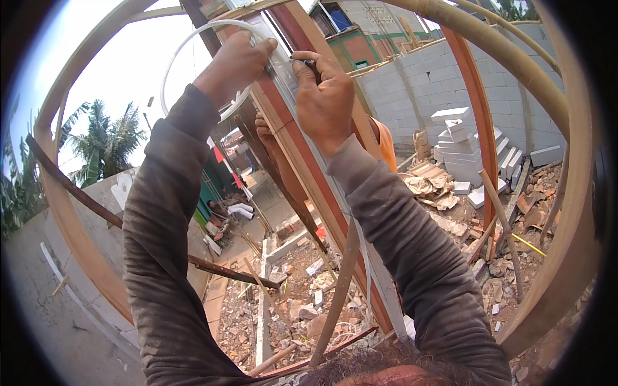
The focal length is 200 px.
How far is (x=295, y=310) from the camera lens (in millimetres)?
1815

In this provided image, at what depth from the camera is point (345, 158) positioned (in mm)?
232

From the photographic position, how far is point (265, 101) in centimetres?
37.1

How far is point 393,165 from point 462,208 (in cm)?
204.7

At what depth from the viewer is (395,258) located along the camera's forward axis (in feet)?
0.831

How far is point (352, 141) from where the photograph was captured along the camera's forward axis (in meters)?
0.229

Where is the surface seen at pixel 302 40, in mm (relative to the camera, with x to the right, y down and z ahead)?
(-5, -370, 374)

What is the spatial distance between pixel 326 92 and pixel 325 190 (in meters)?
0.256

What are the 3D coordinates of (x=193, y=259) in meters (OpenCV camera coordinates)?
(-0.669, 0.393, 1.011)

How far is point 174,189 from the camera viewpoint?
0.627ft

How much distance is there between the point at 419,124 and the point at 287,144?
4.322 metres

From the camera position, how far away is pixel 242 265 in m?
4.052

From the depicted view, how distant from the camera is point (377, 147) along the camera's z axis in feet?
1.524

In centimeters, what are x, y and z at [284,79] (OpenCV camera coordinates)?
(-3.2, -17.8, 27.2)

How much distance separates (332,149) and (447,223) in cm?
247.3

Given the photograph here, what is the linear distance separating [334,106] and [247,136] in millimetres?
511

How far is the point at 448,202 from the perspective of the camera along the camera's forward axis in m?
2.154

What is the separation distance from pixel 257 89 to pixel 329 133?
23.2 cm
